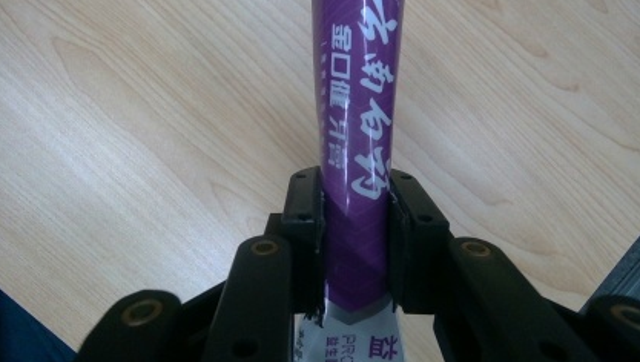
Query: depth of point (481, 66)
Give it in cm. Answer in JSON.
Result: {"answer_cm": 23.1}
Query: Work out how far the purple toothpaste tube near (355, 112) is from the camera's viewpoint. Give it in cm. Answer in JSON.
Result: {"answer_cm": 8.4}
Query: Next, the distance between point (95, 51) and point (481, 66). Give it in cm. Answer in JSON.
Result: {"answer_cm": 25.1}
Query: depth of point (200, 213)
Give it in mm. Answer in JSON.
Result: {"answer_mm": 206}
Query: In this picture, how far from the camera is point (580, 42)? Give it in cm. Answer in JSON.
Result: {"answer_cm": 24.1}
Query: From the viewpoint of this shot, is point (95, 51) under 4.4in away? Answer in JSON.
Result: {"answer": false}
